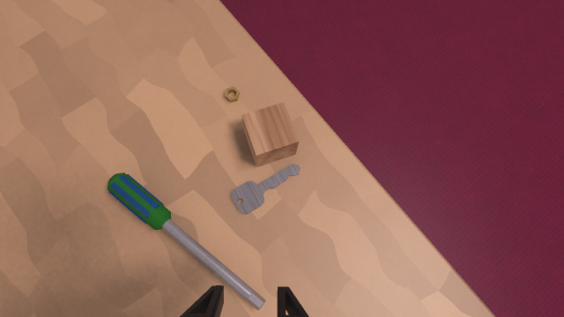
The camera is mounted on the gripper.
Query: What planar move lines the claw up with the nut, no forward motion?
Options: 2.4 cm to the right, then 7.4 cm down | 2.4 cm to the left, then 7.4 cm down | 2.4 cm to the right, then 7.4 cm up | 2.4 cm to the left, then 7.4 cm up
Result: 2.4 cm to the left, then 7.4 cm up
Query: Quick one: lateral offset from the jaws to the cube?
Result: 0.5 cm to the right.
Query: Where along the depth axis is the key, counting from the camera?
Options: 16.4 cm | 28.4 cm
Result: 28.4 cm
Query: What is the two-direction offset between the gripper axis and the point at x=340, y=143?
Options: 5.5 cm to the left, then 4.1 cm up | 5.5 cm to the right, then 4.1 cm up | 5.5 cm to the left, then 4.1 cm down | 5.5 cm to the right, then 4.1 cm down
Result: 5.5 cm to the right, then 4.1 cm up
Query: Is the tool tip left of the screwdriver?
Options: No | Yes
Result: No
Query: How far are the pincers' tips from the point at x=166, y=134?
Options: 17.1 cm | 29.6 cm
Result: 17.1 cm
